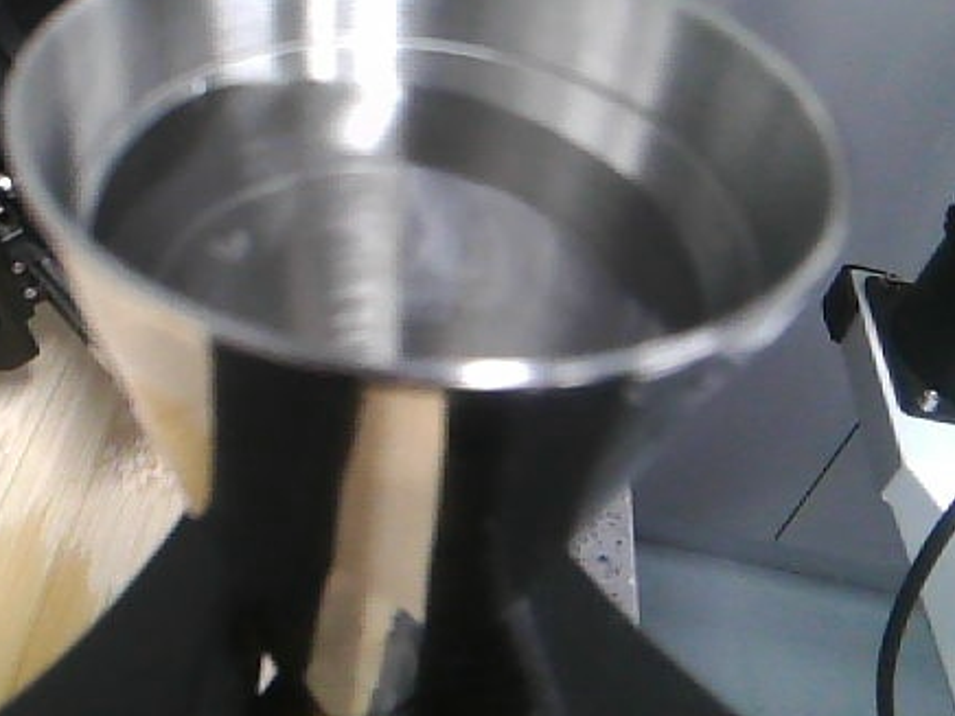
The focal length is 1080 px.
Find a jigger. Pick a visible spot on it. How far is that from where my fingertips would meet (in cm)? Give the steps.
Where the fingertips would meet: at (359, 523), depth ≈ 11.6 cm
Jigger: at (412, 211), depth ≈ 11.9 cm
Ahead = object depth - fingertip depth = 11.9 - 11.6 = 0.3 cm
Right of the fingertips ≈ 0.6 cm
Down from the fingertips ≈ -3.4 cm
Straight-line distance = √(ahead² + right² + down²) = √(0.3² + 0.6² + (-3.4)²) = 3.5 cm
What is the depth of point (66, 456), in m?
0.244
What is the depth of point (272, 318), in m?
0.115
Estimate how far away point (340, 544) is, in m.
0.063
